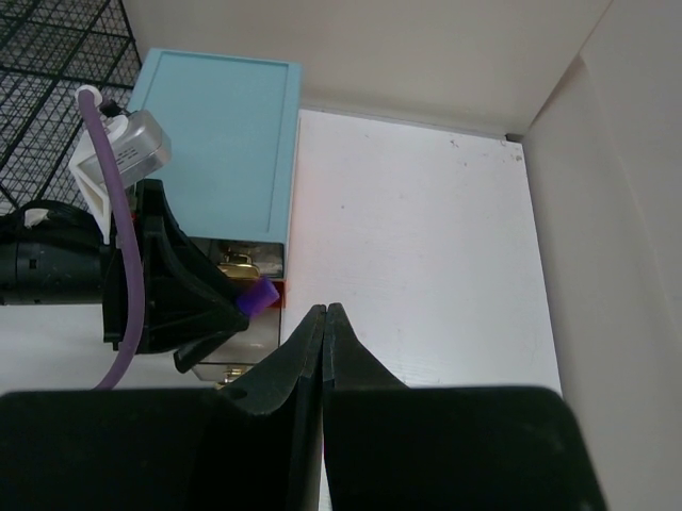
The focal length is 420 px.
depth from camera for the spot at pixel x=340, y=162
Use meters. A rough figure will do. 0.58 meters
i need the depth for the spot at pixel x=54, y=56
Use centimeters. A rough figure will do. 60 centimeters
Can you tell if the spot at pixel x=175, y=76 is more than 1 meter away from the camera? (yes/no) no
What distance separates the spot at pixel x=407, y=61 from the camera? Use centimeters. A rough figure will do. 57 centimeters
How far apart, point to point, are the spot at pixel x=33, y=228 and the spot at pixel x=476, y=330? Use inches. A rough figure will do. 17 inches
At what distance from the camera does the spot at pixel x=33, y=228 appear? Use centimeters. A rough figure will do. 25 centimeters
